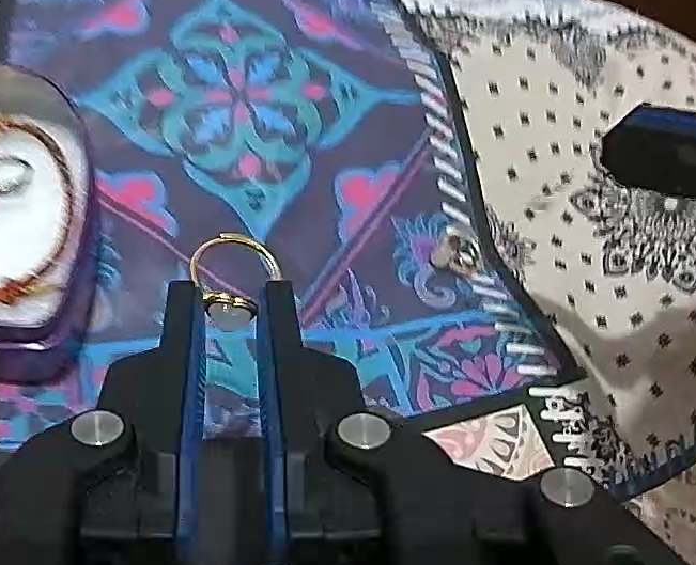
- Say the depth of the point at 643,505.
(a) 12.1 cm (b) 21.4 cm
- (b)
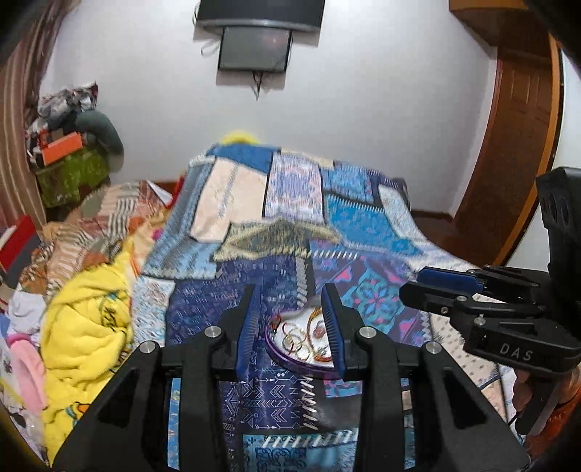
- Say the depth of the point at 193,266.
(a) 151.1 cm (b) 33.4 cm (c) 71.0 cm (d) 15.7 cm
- (b)
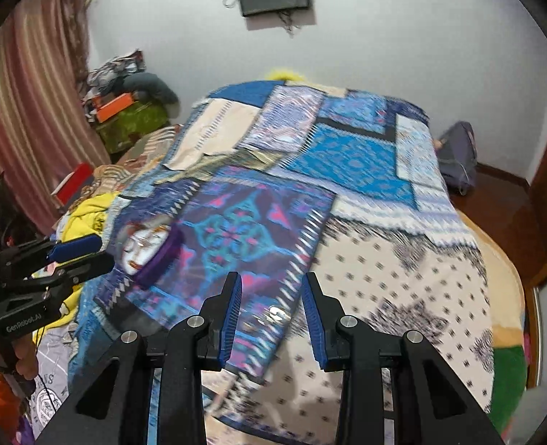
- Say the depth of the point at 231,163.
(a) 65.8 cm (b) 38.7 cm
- (b)
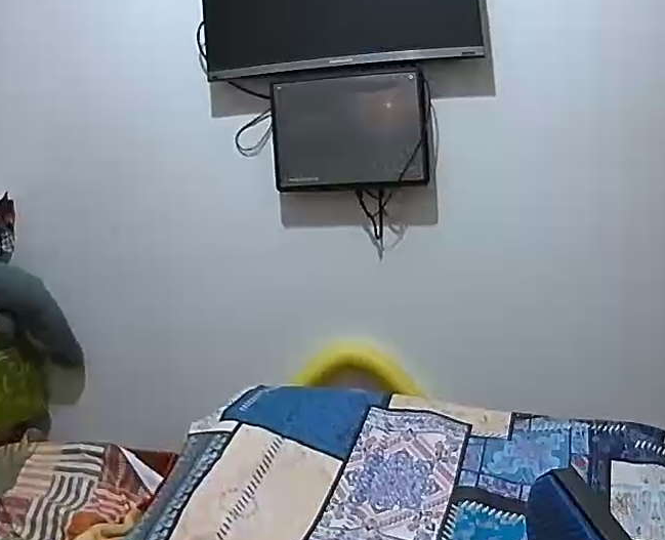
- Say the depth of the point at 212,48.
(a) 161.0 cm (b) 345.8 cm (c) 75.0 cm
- (a)
